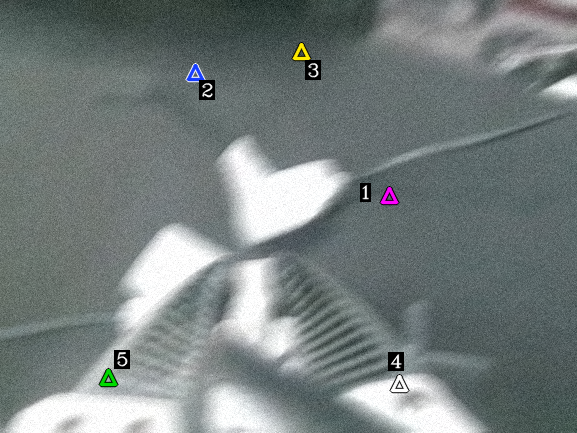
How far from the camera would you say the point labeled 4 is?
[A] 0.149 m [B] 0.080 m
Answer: [B] 0.080 m
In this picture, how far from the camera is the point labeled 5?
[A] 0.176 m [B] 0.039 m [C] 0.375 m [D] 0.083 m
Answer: [D] 0.083 m
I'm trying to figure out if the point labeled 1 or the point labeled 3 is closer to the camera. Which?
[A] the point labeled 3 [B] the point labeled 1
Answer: [B] the point labeled 1
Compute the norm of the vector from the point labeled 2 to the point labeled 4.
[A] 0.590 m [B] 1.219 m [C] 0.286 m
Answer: [C] 0.286 m
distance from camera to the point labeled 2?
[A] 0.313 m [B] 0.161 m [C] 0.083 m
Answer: [A] 0.313 m
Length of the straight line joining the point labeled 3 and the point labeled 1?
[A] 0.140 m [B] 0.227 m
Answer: [A] 0.140 m
